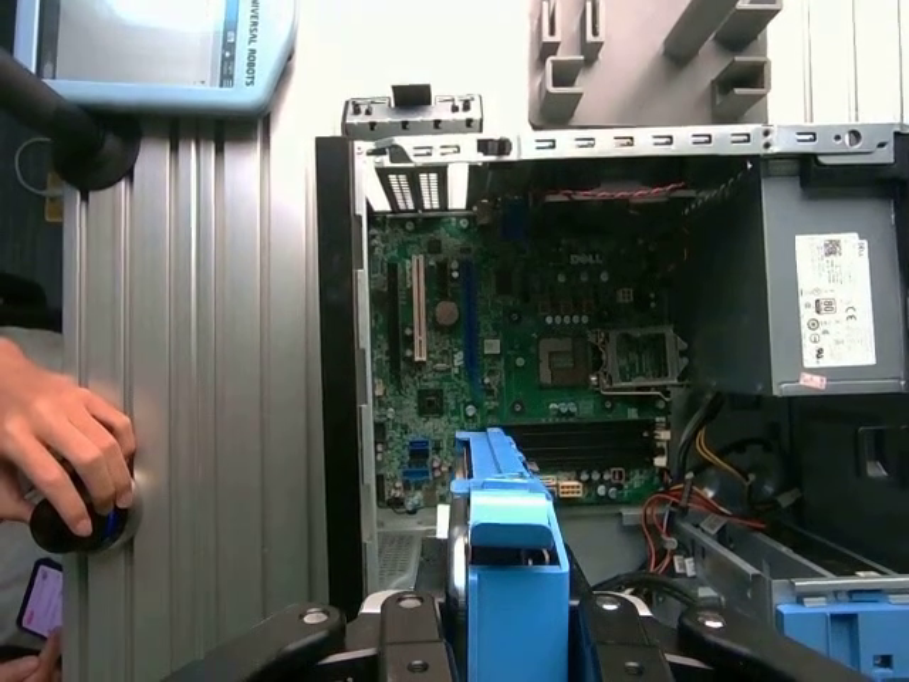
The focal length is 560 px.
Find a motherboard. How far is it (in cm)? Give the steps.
Pixel: (537, 334)
Edge pixels: (524, 217), (530, 467)
Span in the image = sqrt((530 - 524)**2 + (467 - 217)**2) = 250 px
Real span ~ 20.3 cm
Distance from the camera = focal length * real span / span in the image = 560 * 20.3 / 250 = 45.5 cm
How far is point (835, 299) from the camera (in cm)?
32.5
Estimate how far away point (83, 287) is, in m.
0.484
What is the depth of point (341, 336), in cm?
30.9
